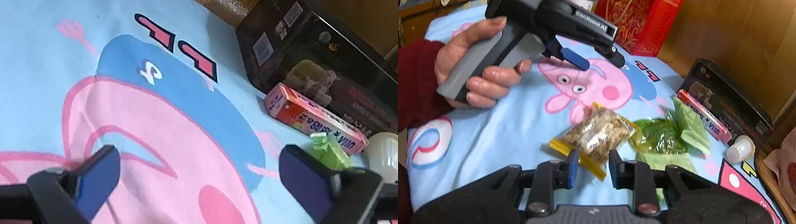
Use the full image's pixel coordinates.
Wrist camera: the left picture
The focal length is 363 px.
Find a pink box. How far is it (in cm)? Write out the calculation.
Position in the image: (311, 119)
Edges: (307, 134), (323, 108)
Size in the image = sqrt((323 - 307)^2 + (134 - 108)^2) = 31 px
Actual size ≈ 2.7 cm
Distance from the camera = focal length * actual size / size in the image = 363 * 2.7 / 31 = 31.6 cm
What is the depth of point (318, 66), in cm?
30.9
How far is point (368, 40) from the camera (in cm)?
46.4
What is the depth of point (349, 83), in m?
0.32
